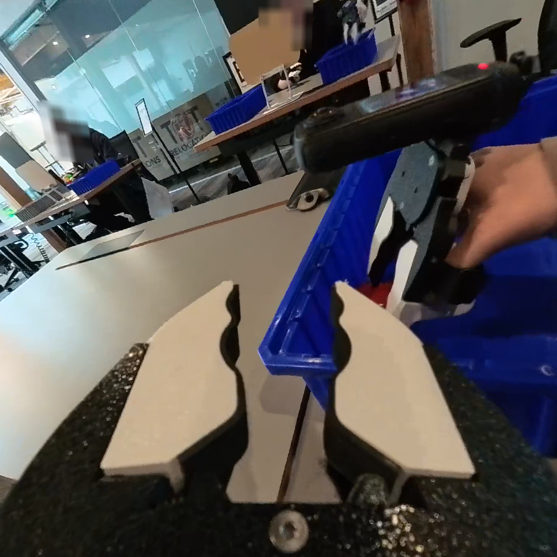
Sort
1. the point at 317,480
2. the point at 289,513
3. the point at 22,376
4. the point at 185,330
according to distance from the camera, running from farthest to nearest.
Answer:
the point at 22,376 > the point at 317,480 > the point at 185,330 > the point at 289,513

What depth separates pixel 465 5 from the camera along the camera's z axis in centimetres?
301.5

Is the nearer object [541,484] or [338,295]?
[541,484]

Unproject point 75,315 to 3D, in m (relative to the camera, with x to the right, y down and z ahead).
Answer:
(-0.450, 0.090, 0.712)

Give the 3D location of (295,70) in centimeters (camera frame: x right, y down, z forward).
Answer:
(9.6, -112.6, 189.6)

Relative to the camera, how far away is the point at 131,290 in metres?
0.687

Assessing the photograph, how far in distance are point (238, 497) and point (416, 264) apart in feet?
0.742

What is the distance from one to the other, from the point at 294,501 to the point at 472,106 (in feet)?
0.920

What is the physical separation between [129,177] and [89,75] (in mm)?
2356

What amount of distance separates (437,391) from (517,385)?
0.332 ft

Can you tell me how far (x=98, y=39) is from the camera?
4.174 meters

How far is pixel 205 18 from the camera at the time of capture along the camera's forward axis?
3.719m

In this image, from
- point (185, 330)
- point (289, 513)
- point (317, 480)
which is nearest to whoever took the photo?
point (289, 513)

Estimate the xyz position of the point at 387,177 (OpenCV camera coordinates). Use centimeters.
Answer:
(16.6, -14.9, 50.6)

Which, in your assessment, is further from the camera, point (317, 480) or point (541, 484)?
point (317, 480)

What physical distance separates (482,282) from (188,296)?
0.452 m

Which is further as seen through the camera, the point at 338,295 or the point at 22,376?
the point at 22,376

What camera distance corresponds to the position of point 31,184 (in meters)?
2.933

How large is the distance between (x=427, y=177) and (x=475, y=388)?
0.518 feet

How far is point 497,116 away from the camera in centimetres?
18.2

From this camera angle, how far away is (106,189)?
9.311ft

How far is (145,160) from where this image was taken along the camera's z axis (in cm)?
494.9

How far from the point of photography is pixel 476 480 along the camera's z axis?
2.21 inches
